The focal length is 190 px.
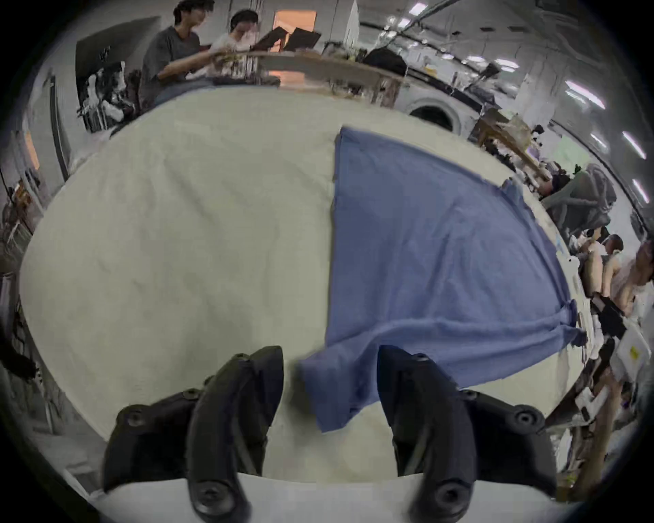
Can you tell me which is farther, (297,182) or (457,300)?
(297,182)

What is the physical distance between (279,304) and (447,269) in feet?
0.568

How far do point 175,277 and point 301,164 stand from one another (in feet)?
0.638

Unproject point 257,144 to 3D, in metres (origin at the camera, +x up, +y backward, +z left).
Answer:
(0.175, -0.243, 0.104)

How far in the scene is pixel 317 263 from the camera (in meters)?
0.160

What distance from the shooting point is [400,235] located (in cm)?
19.3

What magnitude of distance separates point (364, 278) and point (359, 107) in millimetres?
662

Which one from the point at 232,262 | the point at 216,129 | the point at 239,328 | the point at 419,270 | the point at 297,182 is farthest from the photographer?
the point at 216,129

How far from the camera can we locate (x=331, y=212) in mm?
193

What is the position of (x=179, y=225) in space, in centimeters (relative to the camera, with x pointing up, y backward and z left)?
(3.6, -15.2, 14.5)

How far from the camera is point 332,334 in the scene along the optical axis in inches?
5.27

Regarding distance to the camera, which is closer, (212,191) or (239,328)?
(239,328)

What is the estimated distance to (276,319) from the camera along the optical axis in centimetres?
13.0

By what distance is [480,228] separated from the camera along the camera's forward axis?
0.239 metres

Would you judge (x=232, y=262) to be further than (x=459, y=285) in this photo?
No

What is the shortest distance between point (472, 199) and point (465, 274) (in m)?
0.191

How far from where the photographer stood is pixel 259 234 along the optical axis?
0.538 feet

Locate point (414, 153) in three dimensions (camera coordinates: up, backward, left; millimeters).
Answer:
(212, -314, -168)

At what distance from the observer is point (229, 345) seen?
115 mm

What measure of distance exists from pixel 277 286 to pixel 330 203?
0.349 feet

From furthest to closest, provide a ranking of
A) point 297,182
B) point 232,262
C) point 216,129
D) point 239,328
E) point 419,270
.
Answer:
point 216,129 > point 297,182 > point 419,270 > point 232,262 > point 239,328

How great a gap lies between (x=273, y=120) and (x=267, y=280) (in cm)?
34.9

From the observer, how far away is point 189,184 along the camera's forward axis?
18.2 cm
